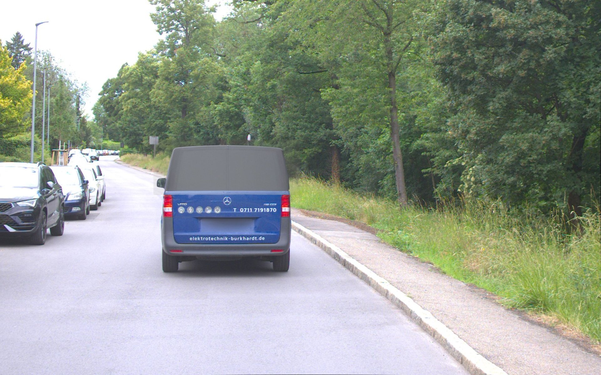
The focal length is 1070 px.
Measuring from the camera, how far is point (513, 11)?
20.8 m

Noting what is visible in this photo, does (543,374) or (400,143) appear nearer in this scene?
(543,374)

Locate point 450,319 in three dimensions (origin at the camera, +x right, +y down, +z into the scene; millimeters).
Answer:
(1333, 1186, 9408)

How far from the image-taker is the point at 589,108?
790 inches

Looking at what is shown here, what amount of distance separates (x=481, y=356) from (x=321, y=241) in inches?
542

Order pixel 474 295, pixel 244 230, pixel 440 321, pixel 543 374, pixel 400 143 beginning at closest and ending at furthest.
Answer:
pixel 543 374 → pixel 440 321 → pixel 474 295 → pixel 244 230 → pixel 400 143

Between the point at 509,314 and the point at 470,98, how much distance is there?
40.4ft

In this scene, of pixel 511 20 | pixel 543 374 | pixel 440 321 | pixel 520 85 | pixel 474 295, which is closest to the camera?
pixel 543 374

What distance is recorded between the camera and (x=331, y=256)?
1791 centimetres

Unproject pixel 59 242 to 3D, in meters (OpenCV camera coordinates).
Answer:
(-4.27, 1.04, 19.13)

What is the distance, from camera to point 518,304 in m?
11.6

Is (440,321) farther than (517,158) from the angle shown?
No

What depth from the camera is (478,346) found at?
7917 millimetres

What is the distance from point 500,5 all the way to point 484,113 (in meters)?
2.39

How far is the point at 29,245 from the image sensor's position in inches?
707

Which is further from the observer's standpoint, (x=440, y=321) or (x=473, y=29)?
(x=473, y=29)

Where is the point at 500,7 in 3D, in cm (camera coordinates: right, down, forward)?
(391, -340, 2076)

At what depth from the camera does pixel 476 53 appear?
69.2ft

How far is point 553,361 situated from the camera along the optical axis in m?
7.59

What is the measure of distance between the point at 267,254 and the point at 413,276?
2522 mm

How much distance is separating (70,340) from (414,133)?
39178 mm

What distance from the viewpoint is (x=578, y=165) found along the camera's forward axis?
22265 millimetres

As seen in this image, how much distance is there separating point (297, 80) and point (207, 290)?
5770cm
